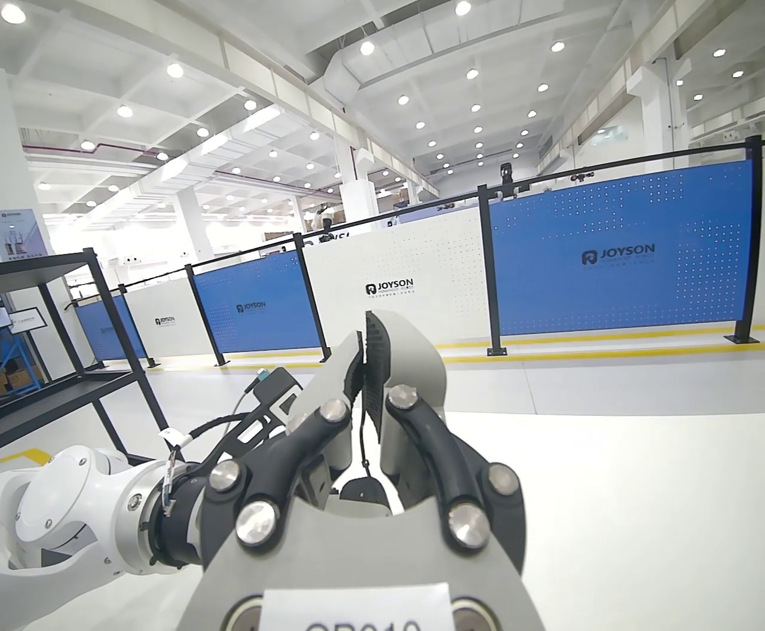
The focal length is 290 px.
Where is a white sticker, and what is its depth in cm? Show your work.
Location: (418, 607)
Edges: (263, 607), (450, 607)
Size in the image = 450 − 263 = 187 px
Real size ≈ 3.2 cm
Depth = focal length × real size ÷ size in the image = 290 × 3.2 ÷ 187 = 5.0 cm
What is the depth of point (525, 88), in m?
4.519
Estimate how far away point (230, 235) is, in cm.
593.5
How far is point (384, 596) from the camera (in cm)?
4.8
